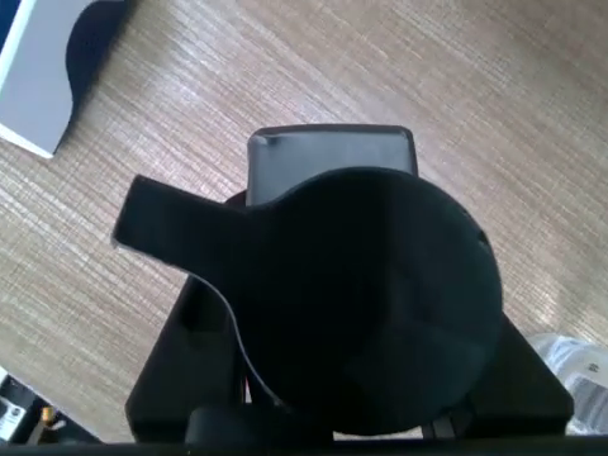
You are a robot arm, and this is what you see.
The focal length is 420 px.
Please tell me the depth of point column 75, row 99 as seen from the camera. Answer in a sentence. Answer: Point column 75, row 99 has a depth from the camera of 8 in.
What distance separates point column 127, row 89 from the camera? Answer in a sentence. Answer: Relative to the camera, point column 127, row 89 sits at a depth of 8 in.
What's the depth to point column 28, row 237? Answer in a sentence. Answer: Point column 28, row 237 is at a depth of 8 in.
Does point column 350, row 24 fall at a range of less than 10 in from the camera? Answer yes or no. Answer: Yes
what depth is point column 181, row 181 at
Answer in a sentence. Answer: The range from the camera to point column 181, row 181 is 8 in.
Looking at this photo, what's the depth of point column 127, row 75? Answer in a sentence. Answer: Point column 127, row 75 appears at a camera distance of 8 in.
